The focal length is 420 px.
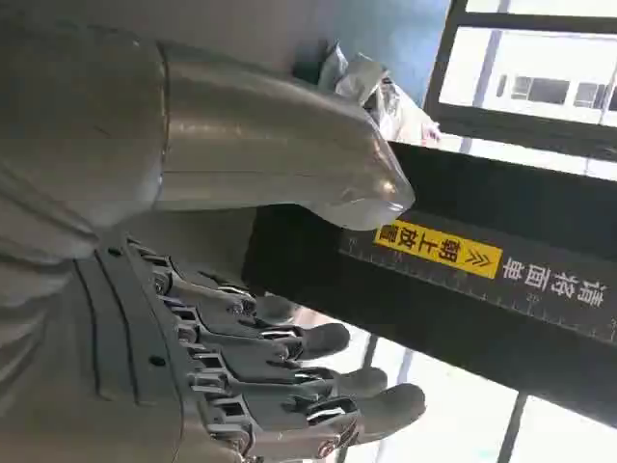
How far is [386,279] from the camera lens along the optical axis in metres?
0.335

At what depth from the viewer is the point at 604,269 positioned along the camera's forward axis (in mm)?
244

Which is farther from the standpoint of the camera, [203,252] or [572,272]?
[203,252]

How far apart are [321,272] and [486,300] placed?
5.66 inches

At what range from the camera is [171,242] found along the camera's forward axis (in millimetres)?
329

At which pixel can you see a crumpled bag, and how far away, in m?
(370, 81), 0.423 m

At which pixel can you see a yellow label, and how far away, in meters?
(439,246), 0.310 meters

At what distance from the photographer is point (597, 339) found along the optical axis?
244 mm

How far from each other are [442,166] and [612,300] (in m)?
0.145

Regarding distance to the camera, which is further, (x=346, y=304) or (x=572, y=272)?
(x=346, y=304)

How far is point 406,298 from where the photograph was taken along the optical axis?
0.323 m

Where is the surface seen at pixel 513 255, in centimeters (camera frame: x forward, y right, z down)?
(27.8, 14.2, 1.6)

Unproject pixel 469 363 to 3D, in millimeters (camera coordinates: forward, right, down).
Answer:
(290, 115, 95)

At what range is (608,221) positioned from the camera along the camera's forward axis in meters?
0.245

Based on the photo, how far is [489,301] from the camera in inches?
11.24

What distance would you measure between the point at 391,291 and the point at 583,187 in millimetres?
155

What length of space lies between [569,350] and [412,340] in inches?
4.27

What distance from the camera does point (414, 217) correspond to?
323mm
